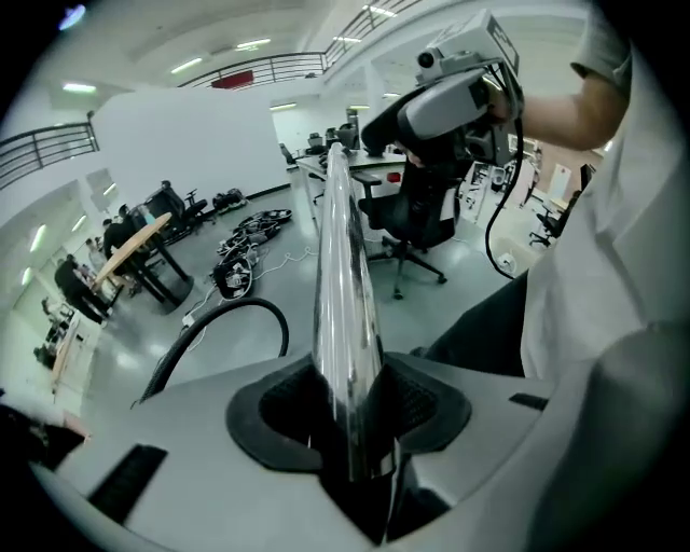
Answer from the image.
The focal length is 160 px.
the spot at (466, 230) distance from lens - 165.5 centimetres
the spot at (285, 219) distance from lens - 210.7 centimetres
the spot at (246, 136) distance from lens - 244.7 centimetres
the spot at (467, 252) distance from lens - 137.9 centimetres
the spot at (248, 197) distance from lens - 326.4 centimetres
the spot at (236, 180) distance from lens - 289.5 centimetres
